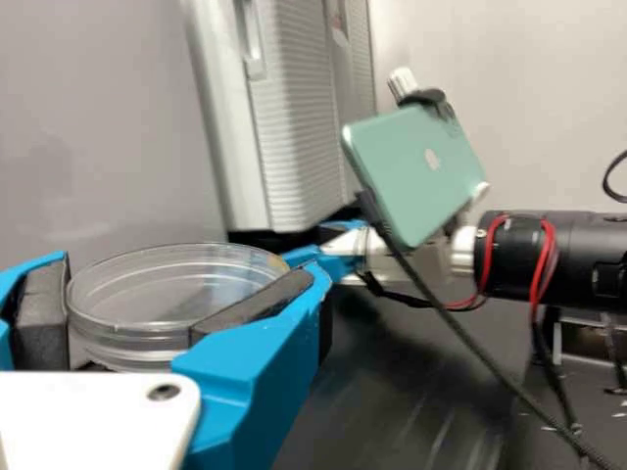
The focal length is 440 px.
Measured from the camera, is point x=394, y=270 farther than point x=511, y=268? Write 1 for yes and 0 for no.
1

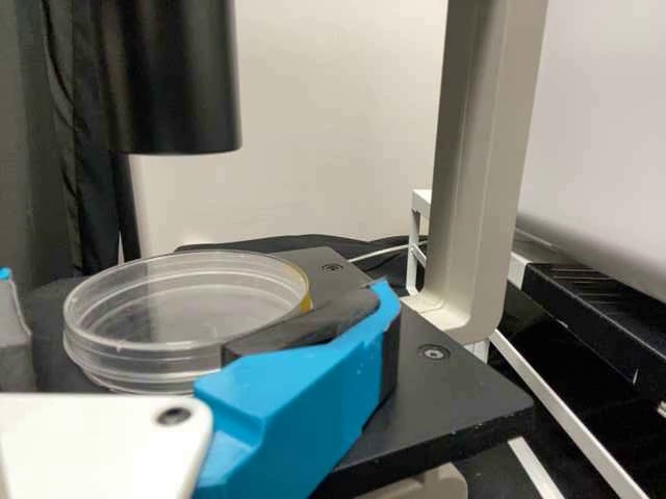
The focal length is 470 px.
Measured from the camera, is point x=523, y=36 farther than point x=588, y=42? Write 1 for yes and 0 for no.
0

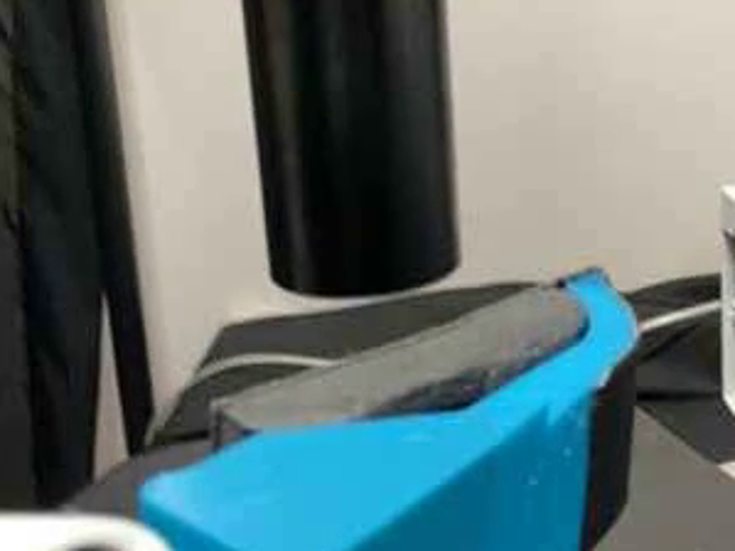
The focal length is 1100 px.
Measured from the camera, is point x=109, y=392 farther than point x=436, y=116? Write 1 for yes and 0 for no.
1

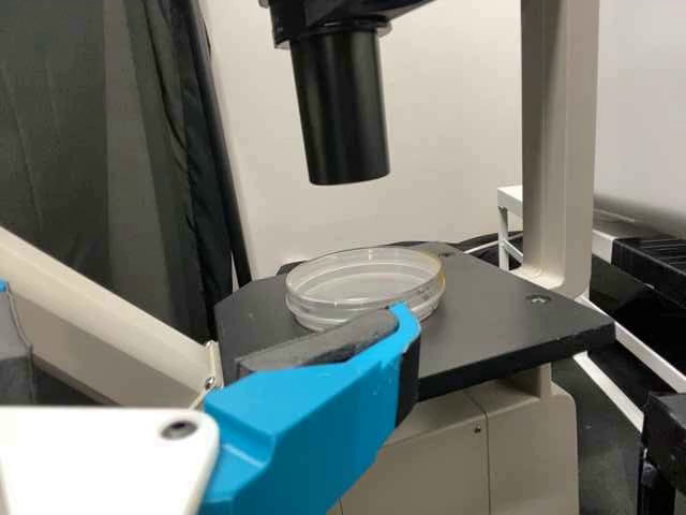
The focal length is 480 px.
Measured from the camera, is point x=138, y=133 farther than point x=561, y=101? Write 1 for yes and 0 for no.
1

